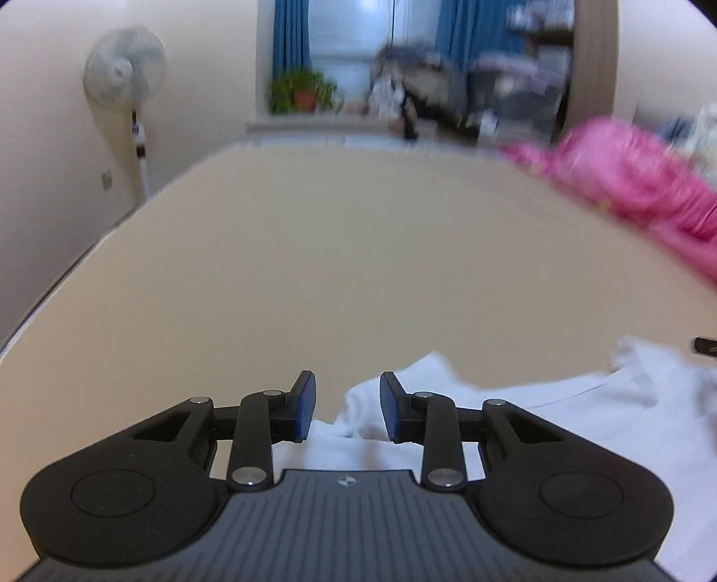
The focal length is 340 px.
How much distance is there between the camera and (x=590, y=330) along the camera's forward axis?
1.065 feet

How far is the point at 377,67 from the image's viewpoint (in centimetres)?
170.6

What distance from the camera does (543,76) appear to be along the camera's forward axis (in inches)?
54.98

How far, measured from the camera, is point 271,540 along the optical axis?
0.143 feet

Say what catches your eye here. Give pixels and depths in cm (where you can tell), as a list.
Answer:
- white garment (560, 417)
- potted plant (305, 92): 169.5 cm
- standing fan (126, 76): 97.5 cm

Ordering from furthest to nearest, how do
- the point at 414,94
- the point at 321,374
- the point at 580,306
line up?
the point at 414,94 > the point at 580,306 > the point at 321,374

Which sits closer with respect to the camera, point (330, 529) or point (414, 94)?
point (330, 529)

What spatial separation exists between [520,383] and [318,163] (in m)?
0.775

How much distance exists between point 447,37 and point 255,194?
2125mm

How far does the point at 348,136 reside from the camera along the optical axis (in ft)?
5.203

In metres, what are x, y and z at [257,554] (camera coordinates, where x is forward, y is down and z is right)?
(0.040, 0.041, -0.014)

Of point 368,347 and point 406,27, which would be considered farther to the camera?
point 406,27

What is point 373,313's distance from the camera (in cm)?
33.4

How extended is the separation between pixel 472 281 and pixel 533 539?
38.1 cm

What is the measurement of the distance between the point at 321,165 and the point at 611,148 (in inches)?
38.52

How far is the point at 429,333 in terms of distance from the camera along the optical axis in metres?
0.312

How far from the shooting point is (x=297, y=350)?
28.6 centimetres

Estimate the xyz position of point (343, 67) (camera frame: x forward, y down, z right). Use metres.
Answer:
(1.863, -1.552, -0.035)
